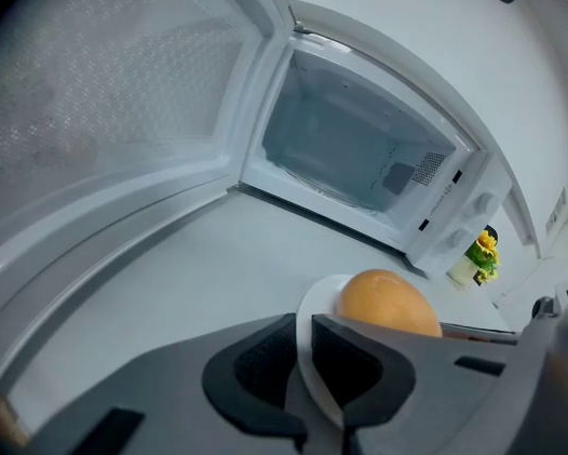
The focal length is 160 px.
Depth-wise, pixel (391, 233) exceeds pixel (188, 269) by 131 millimetres.
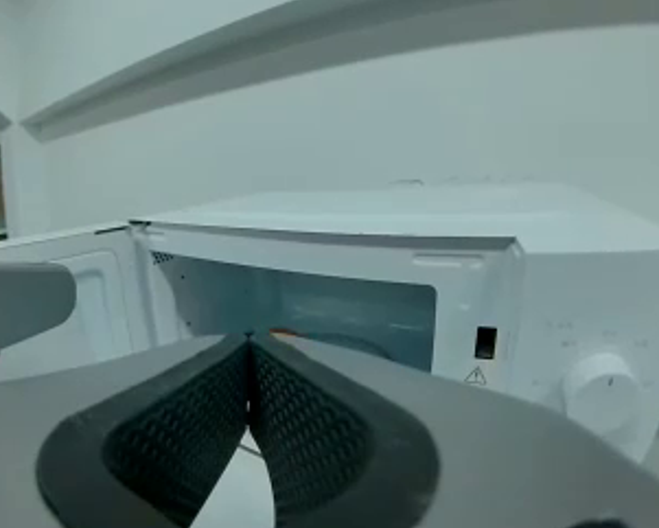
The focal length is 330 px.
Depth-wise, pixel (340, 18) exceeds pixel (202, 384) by 710 millimetres.
